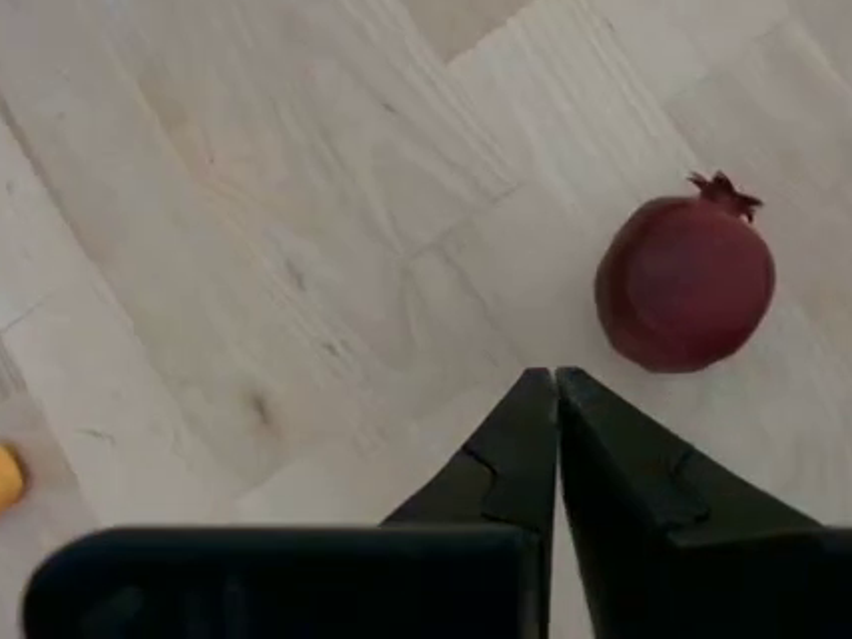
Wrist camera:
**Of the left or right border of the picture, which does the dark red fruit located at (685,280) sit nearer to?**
right

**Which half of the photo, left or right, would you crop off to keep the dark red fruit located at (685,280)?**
left

